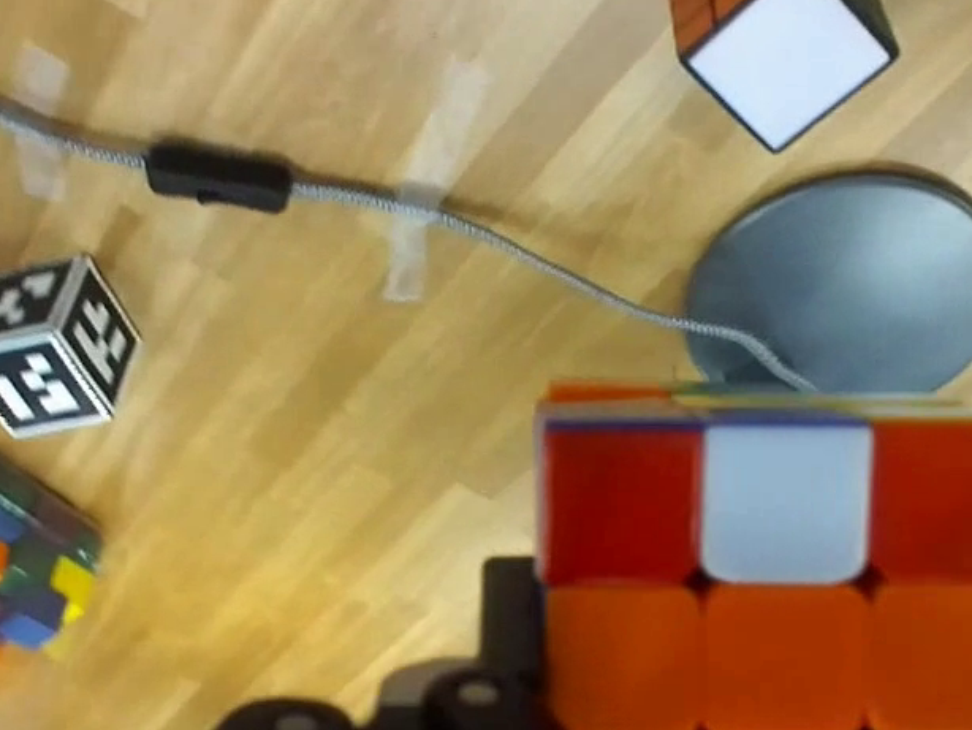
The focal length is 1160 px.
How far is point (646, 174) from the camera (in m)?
0.506
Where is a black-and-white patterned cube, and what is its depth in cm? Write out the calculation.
Position in the image: (43, 350)
Edge pixels: (26, 267), (63, 428)
Apparent size = √((63 - 26)² + (428 - 267)²) = 165 px
Actual size ≈ 7.4 cm
Distance from the camera = focal length · actual size / apparent size = 1160 · 7.4 / 165 = 52.0 cm
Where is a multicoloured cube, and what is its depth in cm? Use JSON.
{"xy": [781, 532], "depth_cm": 13.6}
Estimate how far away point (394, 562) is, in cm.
68.2
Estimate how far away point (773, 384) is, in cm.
58.9
